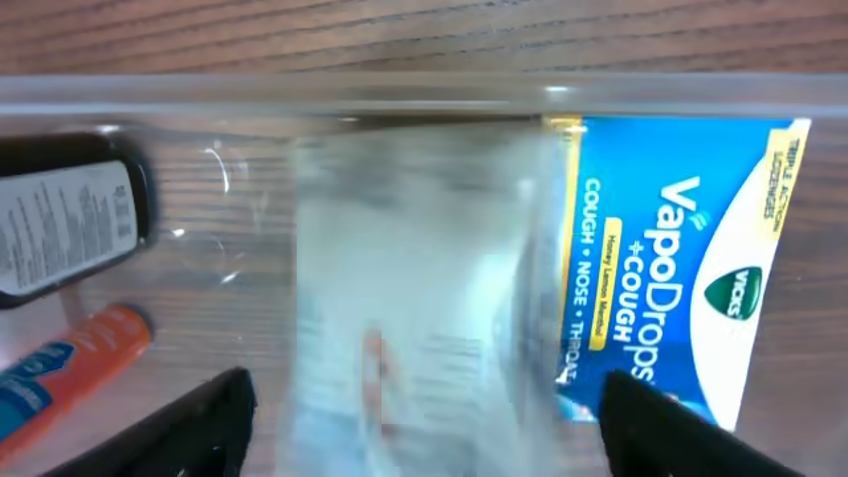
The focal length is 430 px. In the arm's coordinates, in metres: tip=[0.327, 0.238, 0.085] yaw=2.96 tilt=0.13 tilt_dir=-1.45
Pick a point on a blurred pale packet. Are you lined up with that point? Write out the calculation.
Blurred pale packet: at (412, 265)
Spot straight below the gripper: (426, 299)
Offset right in the picture ≈ -0.004 m
Offset up in the picture ≈ 0.010 m
Picture right, in the arm's axes = (cos(yaw), sin(yaw)) = (cos(2.96), sin(2.96)) = (-0.984, 0.181)
Picture up, in the arm's axes = (-sin(yaw), cos(yaw)) = (-0.181, -0.984)
Move = offset right × picture right + offset up × picture up = -0.004 × (-0.984, 0.181) + 0.010 × (-0.181, -0.984) = (0.002, -0.011) m
Target = tip + move = (0.327, 0.238) + (0.002, -0.011) = (0.329, 0.227) m
Distance to move = √(0.002² + (-0.011)²) = 0.011 m
Lined up (within 0.02 m)? 0.011 < 0.02, so yes
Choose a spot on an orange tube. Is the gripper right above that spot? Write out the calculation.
Orange tube: at (73, 358)
Spot straight below the gripper: (426, 299)
Offset right in the picture ≈ -0.140 m
Offset up in the picture ≈ -0.036 m
Picture right, in the arm's axes = (cos(yaw), sin(yaw)) = (cos(2.96), sin(2.96)) = (-0.984, 0.181)
Picture up, in the arm's axes = (-sin(yaw), cos(yaw)) = (-0.181, -0.984)
Move = offset right × picture right + offset up × picture up = -0.140 × (-0.984, 0.181) + (-0.036) × (-0.181, -0.984) = (0.144, 0.010) m
Target = tip + move = (0.327, 0.238) + (0.144, 0.010) = (0.471, 0.248) m
Distance to move = √(0.144² + 0.010²) = 0.144 m
Lined up (within 0.02 m)? 0.144 ≥ 0.02, so no
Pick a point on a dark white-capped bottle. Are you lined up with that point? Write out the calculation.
Dark white-capped bottle: at (66, 211)
Spot straight below the gripper: (426, 299)
Offset right in the picture ≈ -0.123 m
Offset up in the picture ≈ 0.025 m
Picture right, in the arm's axes = (cos(yaw), sin(yaw)) = (cos(2.96), sin(2.96)) = (-0.984, 0.181)
Picture up, in the arm's axes = (-sin(yaw), cos(yaw)) = (-0.181, -0.984)
Move = offset right × picture right + offset up × picture up = -0.123 × (-0.984, 0.181) + 0.025 × (-0.181, -0.984) = (0.117, -0.047) m
Target = tip + move = (0.327, 0.238) + (0.117, -0.047) = (0.444, 0.191) m
Distance to move = √(0.117² + (-0.047)²) = 0.126 m
Lined up (within 0.02 m)? 0.126 ≥ 0.02, so no
